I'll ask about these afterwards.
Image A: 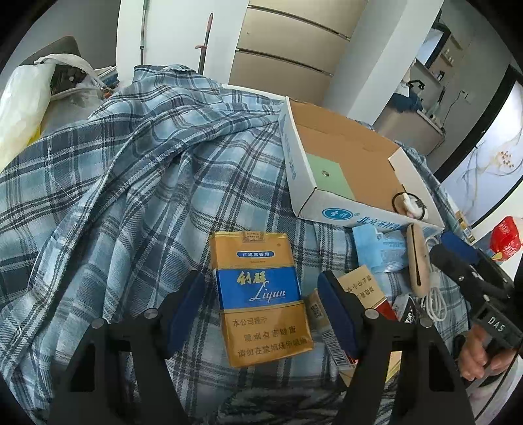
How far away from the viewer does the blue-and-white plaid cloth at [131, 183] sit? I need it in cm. 13.2 cm
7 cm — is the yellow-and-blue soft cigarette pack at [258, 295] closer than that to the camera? no
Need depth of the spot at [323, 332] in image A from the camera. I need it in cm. 12.1 cm
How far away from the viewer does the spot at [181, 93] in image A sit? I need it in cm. 20.8 cm
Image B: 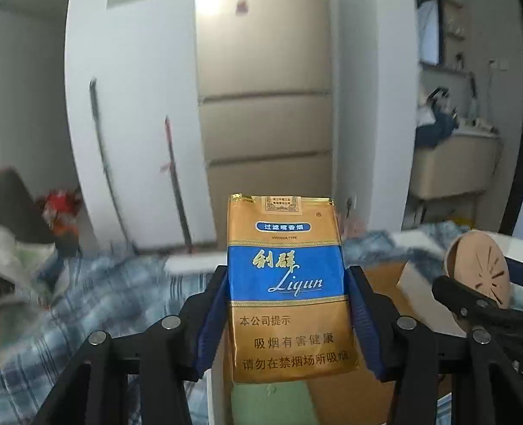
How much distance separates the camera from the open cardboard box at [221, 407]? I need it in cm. 17.2 cm
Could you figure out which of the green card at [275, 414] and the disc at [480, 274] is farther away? the green card
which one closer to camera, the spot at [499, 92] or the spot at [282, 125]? the spot at [282, 125]
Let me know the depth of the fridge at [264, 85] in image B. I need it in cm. 90.0 cm
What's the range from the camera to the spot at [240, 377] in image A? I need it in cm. 9.9 cm
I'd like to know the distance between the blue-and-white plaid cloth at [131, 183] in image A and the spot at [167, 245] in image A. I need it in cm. 6.2 cm
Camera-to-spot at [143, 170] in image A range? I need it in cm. 14.0 cm
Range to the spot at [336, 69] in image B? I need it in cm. 136.0 cm
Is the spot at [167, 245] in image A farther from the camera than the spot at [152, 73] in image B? no
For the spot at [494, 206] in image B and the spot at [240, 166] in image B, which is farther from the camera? the spot at [494, 206] in image B
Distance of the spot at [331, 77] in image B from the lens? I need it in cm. 90.7 cm
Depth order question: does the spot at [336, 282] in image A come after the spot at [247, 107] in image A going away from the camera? no
